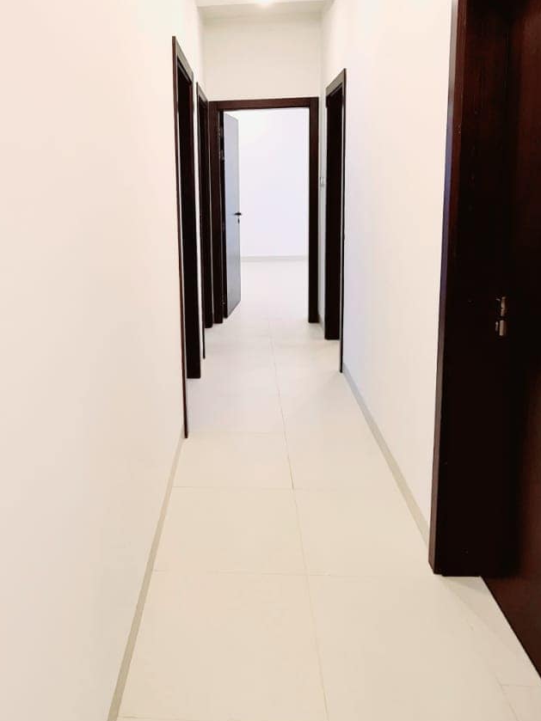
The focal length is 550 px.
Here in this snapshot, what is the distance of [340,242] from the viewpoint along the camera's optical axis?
4.23 meters

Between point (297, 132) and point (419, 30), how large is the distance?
21.8 ft

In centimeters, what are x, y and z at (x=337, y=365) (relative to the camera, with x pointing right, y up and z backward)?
(46, 2, -422)

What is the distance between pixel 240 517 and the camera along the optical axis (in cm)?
243

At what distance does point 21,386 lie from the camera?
90 cm

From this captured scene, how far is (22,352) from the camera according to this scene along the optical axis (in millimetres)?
892

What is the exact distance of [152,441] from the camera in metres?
2.10

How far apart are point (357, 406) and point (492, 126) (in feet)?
6.79

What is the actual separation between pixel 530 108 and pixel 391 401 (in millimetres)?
1506

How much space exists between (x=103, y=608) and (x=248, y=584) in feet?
2.42

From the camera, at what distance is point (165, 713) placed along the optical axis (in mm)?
1636

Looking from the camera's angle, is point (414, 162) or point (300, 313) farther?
point (300, 313)

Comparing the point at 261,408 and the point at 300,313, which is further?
the point at 300,313

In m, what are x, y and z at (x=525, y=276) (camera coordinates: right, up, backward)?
(0.75, 0.28, -1.73)

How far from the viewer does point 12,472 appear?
88cm

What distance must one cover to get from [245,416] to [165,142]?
5.56 feet

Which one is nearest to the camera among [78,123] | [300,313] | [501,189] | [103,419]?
[78,123]

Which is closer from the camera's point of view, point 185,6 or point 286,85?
point 185,6

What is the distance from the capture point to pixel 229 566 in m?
2.16

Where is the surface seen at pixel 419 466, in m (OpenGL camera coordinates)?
(0.56, -0.38, -2.37)

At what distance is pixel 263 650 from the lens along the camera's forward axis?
1.84m

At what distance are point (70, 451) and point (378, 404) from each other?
2144 millimetres

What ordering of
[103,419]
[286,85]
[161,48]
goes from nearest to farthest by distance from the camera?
[103,419] → [161,48] → [286,85]
